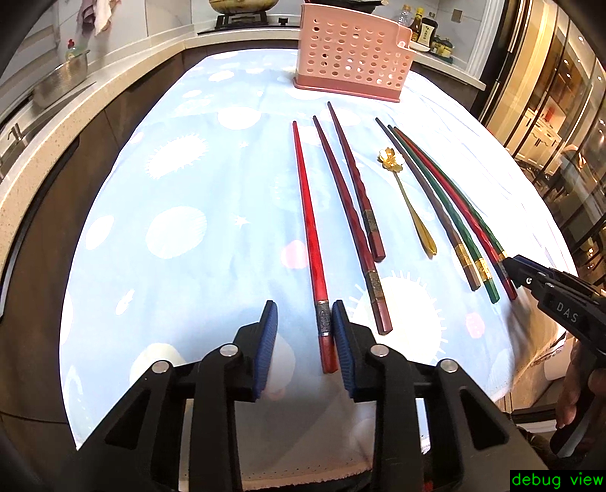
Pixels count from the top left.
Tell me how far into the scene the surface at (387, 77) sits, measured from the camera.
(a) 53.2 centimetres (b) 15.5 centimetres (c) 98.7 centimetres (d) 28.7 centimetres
d
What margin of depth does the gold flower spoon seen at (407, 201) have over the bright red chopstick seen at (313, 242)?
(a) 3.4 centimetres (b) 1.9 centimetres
a
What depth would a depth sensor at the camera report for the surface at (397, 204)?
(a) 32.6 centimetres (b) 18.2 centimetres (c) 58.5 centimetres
b
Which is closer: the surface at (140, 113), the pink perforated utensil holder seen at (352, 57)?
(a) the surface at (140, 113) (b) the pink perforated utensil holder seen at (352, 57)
b
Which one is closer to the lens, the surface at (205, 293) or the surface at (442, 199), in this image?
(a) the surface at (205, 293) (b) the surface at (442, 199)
a
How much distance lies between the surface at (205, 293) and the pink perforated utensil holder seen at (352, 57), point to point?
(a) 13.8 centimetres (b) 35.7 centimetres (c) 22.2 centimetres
b
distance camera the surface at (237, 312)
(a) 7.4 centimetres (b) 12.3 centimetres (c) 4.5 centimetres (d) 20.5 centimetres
b
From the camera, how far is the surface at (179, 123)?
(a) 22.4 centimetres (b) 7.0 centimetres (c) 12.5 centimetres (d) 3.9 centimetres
a
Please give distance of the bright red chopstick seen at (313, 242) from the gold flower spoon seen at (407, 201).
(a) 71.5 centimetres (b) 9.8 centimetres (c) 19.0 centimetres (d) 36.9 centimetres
b
